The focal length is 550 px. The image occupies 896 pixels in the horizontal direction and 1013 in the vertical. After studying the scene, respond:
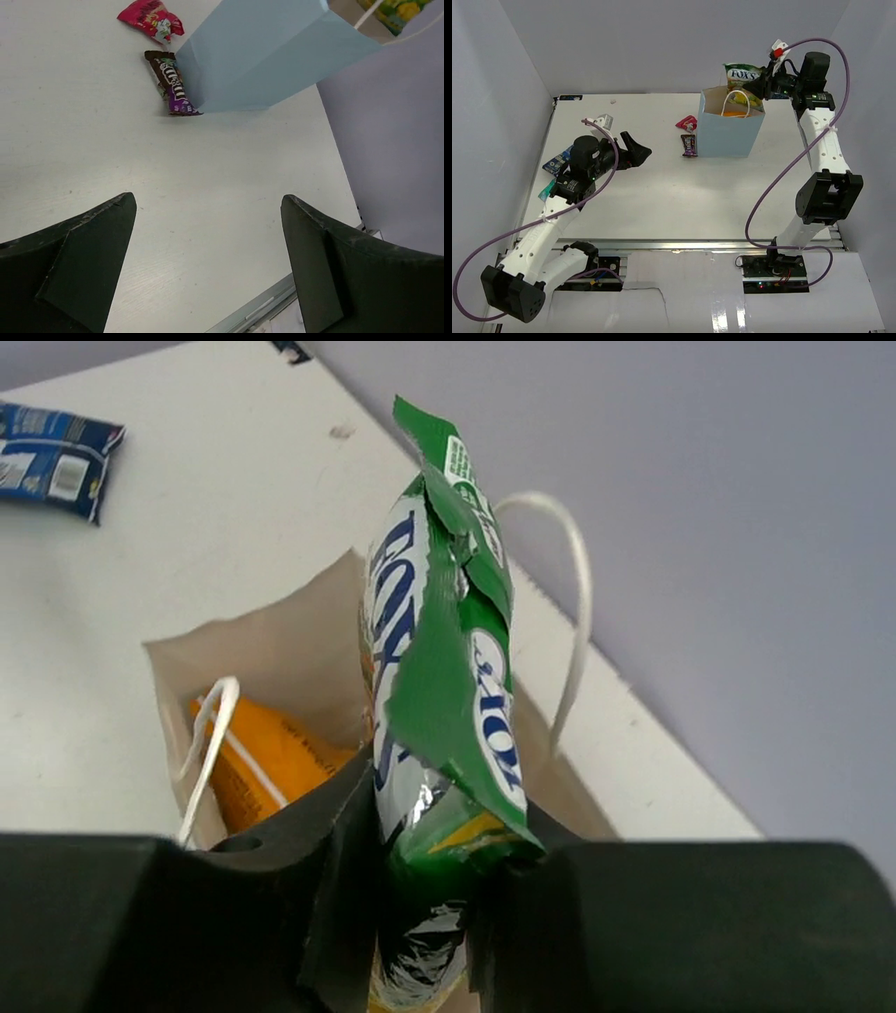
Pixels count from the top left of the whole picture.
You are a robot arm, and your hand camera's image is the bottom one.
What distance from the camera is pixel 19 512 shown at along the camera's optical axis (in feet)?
1.94

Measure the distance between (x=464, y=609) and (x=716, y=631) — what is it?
1.354 ft

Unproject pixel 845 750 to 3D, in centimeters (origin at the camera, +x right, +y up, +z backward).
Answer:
(29.5, -4.8, -40.2)

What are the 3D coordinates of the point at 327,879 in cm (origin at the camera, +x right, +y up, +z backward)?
(-1.6, -2.7, -7.5)

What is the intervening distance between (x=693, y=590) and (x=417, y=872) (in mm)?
433

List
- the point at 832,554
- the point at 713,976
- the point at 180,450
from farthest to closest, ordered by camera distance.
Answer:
the point at 180,450
the point at 832,554
the point at 713,976

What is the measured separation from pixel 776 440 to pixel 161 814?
1.741 ft

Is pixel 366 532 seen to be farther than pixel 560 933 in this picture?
Yes

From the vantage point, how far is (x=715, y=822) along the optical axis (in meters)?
0.50

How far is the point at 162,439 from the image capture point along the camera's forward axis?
668mm

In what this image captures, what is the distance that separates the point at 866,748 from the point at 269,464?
66.6cm

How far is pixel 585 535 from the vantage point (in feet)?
1.70

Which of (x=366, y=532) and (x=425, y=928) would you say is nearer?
(x=425, y=928)

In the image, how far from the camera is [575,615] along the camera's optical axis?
23.29 inches

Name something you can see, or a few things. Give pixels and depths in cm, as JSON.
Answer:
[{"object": "green candy bag", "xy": [434, 663], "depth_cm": 8.8}, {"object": "paper bag", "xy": [267, 642], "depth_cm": 26.8}, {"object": "orange chip bag", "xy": [259, 761], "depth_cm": 32.1}]

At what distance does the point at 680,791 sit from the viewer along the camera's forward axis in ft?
1.69

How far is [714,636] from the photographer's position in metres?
0.45

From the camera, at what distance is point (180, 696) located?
265 millimetres
